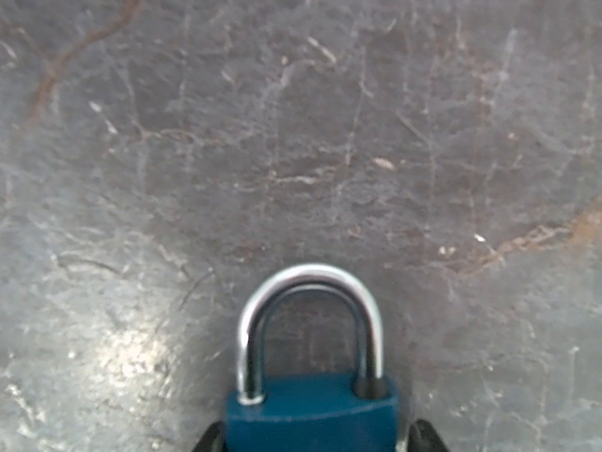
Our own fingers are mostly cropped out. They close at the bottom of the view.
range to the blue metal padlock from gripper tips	1.5 cm
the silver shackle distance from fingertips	3.8 cm
